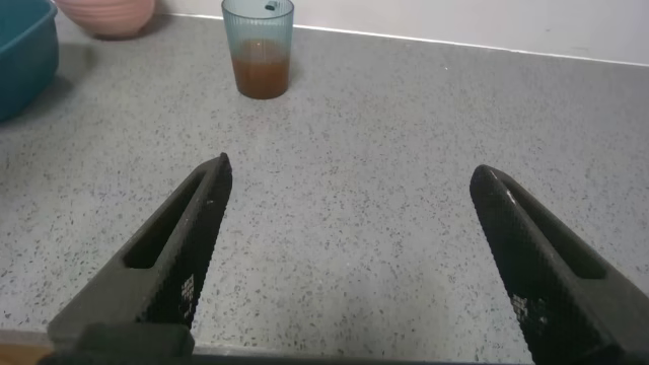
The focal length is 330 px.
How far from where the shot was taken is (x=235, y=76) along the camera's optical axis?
1.413 ft

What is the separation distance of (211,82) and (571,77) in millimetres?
598

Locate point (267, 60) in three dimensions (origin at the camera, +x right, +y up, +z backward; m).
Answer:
(-0.067, 0.153, -0.398)

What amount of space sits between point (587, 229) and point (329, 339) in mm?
290

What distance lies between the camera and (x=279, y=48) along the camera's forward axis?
394 mm

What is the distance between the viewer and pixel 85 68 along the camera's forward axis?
461 mm

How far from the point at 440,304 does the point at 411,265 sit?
0.129 ft

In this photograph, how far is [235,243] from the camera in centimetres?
28.9

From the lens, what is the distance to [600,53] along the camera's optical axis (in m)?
0.61

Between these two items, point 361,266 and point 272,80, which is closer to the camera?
point 361,266

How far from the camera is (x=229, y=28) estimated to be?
0.38 m

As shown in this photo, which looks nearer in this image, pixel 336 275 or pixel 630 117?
pixel 336 275

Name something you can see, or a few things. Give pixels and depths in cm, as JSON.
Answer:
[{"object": "cup", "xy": [258, 46], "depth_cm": 38.2}]

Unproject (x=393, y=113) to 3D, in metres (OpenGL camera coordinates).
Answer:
(0.097, 0.099, -0.445)

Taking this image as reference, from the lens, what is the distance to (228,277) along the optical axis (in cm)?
26.8

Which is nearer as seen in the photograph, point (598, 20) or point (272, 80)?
point (272, 80)

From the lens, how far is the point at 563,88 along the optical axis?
0.53 meters

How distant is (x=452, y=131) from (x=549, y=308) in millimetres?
381
